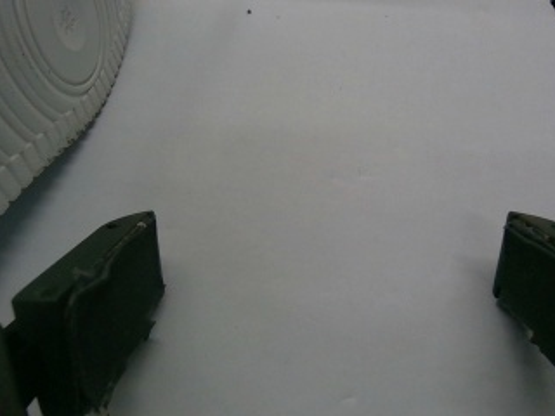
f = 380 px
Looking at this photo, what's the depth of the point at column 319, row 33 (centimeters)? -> 16.1 cm, roughly.
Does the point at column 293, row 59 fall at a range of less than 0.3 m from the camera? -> yes
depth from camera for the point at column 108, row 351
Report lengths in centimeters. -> Looks like 6.8 cm.
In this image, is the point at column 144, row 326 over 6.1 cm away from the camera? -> yes
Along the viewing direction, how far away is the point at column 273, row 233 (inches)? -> Close to 4.4 in.
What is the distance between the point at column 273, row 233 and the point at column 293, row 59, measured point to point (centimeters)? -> Around 7.9 cm.
